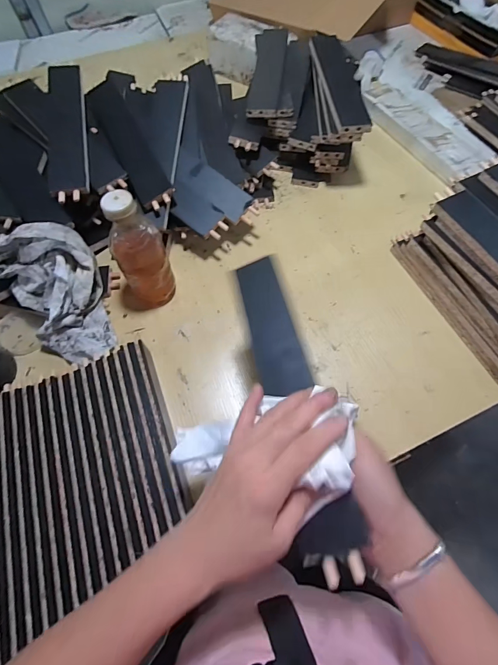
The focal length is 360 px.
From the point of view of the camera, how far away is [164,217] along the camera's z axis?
1.881 ft

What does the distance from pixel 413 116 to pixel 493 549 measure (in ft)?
4.556

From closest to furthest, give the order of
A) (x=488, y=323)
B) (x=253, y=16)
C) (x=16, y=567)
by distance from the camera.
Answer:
(x=16, y=567) → (x=488, y=323) → (x=253, y=16)

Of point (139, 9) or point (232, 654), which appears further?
point (139, 9)

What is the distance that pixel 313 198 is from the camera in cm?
68.4

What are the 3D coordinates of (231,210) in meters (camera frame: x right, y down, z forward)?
(-0.028, -0.209, 0.582)

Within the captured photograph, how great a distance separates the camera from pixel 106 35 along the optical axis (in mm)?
1001

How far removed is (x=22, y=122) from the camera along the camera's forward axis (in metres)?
0.609

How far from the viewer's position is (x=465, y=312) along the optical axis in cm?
52.0

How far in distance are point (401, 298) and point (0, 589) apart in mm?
629

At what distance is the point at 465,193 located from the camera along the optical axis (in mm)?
486

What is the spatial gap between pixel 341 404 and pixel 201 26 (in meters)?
1.179

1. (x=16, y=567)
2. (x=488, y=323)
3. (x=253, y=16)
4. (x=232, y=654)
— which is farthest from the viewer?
(x=253, y=16)

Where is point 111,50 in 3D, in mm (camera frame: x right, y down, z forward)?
(-409, -844, 984)

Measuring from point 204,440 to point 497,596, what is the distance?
1.410 meters

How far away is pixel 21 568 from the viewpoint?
422mm

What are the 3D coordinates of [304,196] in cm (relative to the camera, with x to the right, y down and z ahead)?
(11.2, -27.6, 68.6)

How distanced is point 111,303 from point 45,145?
29.5 cm

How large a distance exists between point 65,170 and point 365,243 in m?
0.520

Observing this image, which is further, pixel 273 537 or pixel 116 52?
pixel 116 52

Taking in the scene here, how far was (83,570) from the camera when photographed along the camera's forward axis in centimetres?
41.8

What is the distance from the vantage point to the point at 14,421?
1.584ft

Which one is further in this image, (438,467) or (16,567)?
(438,467)
